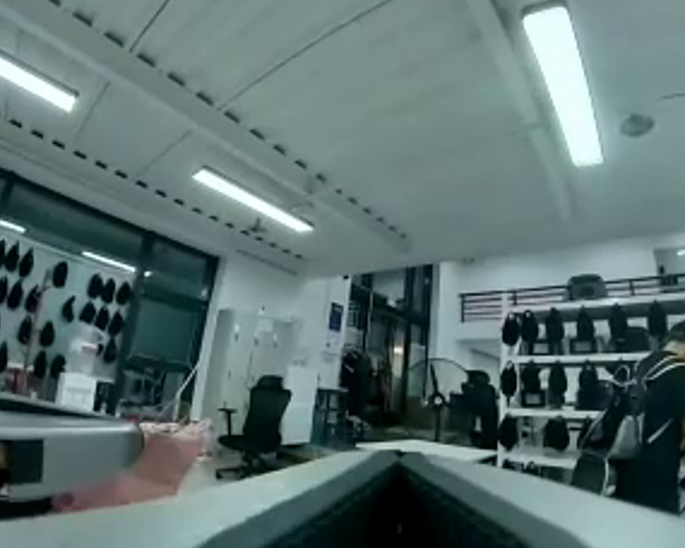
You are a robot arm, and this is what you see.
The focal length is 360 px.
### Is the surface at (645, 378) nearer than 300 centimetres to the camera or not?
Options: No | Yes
Yes

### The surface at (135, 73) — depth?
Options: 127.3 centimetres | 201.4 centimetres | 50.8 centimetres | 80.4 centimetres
201.4 centimetres

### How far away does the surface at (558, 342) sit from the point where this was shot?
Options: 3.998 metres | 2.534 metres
2.534 metres

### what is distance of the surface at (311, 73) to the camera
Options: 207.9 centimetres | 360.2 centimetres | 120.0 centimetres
207.9 centimetres

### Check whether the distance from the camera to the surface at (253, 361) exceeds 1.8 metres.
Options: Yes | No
Yes

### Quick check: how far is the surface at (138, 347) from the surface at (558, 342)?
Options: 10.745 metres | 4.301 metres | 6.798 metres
4.301 metres

